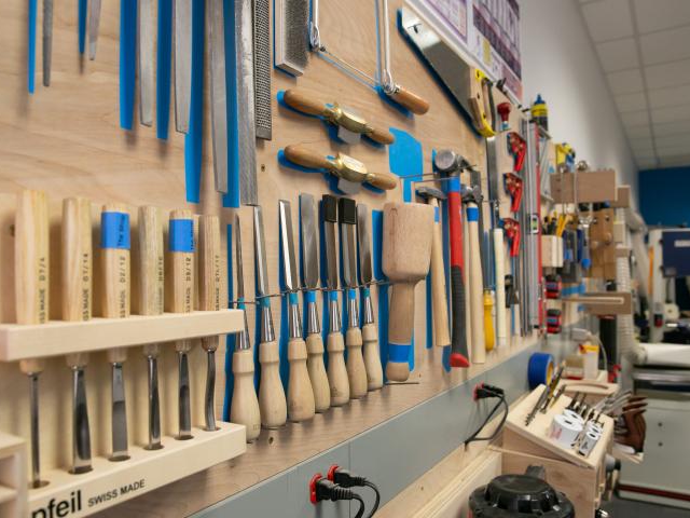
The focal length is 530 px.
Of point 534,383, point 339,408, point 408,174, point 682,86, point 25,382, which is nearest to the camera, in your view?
point 25,382

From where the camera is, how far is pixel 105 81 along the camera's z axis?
604 mm

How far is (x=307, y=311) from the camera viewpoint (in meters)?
0.88

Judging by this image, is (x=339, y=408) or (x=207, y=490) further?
(x=339, y=408)

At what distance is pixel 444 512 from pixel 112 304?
3.28ft

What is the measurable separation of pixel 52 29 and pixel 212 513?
60 cm

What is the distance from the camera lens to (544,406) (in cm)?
174

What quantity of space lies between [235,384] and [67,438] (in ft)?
0.76

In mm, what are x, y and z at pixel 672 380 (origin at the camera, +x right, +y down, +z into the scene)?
(1979, 733, 3214)

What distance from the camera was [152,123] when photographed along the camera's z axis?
2.14 feet

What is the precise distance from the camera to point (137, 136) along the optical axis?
64 cm

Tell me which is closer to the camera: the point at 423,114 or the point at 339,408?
the point at 339,408

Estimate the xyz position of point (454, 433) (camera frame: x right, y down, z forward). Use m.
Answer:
(0.30, 0.47, 1.44)

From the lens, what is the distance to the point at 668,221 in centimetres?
928

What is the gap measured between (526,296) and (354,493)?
138cm

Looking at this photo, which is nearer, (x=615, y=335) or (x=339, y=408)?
(x=339, y=408)

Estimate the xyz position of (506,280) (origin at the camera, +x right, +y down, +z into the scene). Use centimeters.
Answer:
(55, 7, 181)

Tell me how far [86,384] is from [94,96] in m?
0.31

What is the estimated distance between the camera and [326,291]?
3.07 feet

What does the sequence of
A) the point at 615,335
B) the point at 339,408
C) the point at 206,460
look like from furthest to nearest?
the point at 615,335 → the point at 339,408 → the point at 206,460

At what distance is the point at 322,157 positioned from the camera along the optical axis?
909 millimetres

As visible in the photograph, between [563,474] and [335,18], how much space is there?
1.24 m

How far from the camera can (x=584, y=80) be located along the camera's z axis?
162 inches
